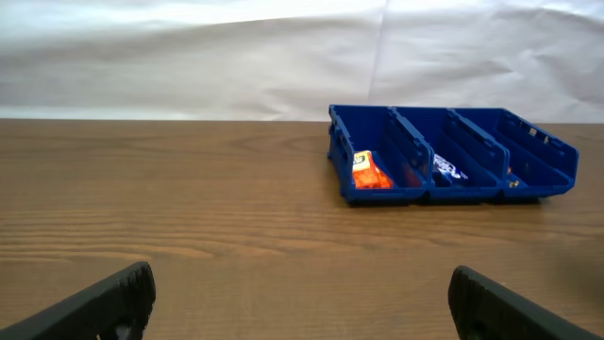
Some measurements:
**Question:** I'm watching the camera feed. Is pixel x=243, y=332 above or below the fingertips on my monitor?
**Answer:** below

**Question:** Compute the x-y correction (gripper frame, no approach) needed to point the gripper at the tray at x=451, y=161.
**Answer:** 211 mm to the right, 118 mm down

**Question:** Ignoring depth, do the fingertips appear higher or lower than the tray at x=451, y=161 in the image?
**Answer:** lower

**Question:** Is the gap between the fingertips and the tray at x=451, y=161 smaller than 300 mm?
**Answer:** no

